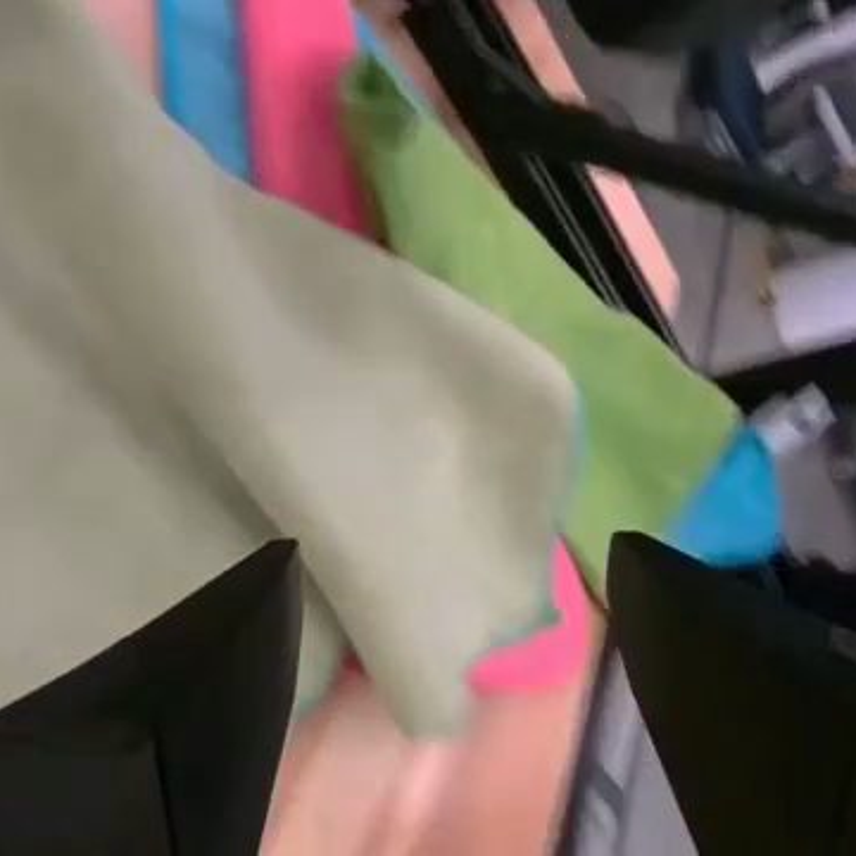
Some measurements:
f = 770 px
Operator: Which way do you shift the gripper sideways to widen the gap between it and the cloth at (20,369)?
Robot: Right.
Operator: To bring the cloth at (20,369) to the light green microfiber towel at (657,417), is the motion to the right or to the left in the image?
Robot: Right.
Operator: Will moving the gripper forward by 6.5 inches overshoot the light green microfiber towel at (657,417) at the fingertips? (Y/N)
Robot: N.
